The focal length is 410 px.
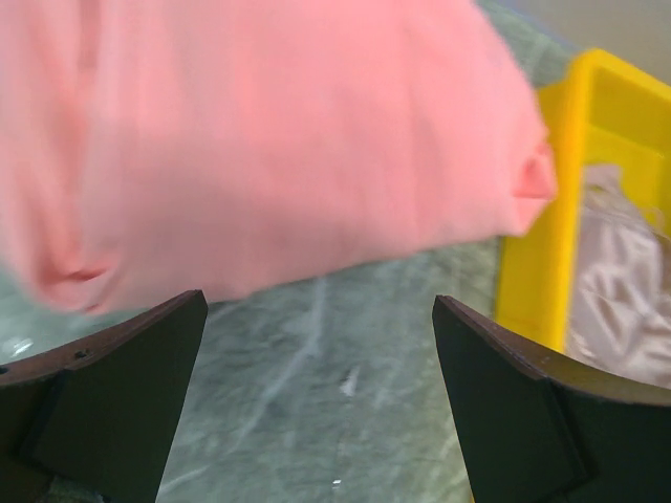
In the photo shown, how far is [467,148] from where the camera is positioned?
23.3 centimetres

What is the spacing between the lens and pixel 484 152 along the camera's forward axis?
238 millimetres

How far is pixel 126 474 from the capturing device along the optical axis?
3.78 inches

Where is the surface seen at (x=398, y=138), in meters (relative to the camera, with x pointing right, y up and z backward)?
(0.033, 0.059, -0.209)

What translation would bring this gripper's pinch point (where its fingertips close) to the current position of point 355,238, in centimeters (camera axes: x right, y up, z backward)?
(1.7, 2.6, -6.7)

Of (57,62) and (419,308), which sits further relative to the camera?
(419,308)

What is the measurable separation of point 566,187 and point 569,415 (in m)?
0.23

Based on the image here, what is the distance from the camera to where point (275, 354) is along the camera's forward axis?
23.8cm

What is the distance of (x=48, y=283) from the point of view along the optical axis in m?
0.16

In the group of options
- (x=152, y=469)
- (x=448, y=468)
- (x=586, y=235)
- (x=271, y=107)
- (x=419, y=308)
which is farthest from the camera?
(x=586, y=235)

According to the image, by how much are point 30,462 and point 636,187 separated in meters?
0.49

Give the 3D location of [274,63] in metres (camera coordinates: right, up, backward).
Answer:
(-0.028, 0.090, -0.192)

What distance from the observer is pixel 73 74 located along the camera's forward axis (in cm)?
15.3

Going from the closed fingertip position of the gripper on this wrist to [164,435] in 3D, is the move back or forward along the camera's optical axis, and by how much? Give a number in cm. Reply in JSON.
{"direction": "back", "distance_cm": 3.3}

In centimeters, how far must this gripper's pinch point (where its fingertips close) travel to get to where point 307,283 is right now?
9.6

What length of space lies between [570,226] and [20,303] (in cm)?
30.3

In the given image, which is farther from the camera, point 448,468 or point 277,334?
point 448,468

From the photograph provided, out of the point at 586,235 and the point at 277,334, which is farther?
the point at 586,235

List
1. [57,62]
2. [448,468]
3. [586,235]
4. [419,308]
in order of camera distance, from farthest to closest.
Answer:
[586,235], [448,468], [419,308], [57,62]

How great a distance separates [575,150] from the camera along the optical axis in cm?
25.8

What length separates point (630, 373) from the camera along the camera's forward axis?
0.35 m

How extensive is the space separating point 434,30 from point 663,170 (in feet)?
1.13

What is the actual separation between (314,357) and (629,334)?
265 mm

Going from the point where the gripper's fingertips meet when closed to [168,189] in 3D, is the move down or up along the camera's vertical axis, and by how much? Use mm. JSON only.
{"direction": "up", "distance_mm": 46}

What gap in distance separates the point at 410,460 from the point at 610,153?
321 mm

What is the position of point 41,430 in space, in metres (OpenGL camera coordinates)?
(-0.049, -0.030, -0.068)

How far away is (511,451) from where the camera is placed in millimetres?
85
